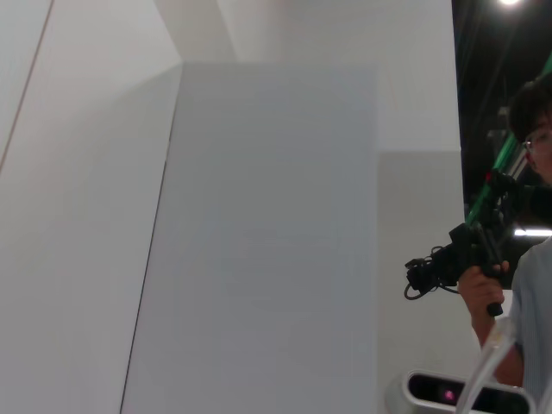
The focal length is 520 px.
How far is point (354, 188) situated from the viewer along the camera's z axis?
915 millimetres

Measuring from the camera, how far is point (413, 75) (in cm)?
217.9

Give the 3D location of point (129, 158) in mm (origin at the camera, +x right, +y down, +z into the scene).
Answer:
(-219, -80, 822)

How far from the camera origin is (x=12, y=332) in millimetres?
547

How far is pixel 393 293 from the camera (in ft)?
6.181

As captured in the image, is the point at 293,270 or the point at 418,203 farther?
the point at 418,203

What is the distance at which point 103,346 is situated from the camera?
0.742m

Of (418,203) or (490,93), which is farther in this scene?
(490,93)

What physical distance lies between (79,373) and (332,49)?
1869 millimetres

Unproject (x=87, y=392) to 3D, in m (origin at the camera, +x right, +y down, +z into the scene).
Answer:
(-0.241, 0.242, 0.699)

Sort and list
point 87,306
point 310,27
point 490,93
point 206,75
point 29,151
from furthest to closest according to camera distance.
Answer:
point 490,93 → point 310,27 → point 206,75 → point 87,306 → point 29,151

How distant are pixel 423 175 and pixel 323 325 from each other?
1.330 metres

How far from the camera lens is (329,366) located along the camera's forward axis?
31.39 inches

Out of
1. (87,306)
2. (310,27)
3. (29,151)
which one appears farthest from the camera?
(310,27)

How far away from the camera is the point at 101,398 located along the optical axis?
0.734 meters

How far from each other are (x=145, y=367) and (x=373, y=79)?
0.656 meters

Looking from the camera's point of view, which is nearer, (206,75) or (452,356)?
(206,75)

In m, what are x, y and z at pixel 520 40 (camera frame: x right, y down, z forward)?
(1.977, -1.334, 4.194)

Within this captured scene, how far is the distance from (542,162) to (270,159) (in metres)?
0.549

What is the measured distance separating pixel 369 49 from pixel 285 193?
151.6cm

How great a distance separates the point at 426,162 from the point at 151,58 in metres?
1.388

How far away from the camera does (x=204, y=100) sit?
1012 millimetres

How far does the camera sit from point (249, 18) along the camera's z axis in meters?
1.827
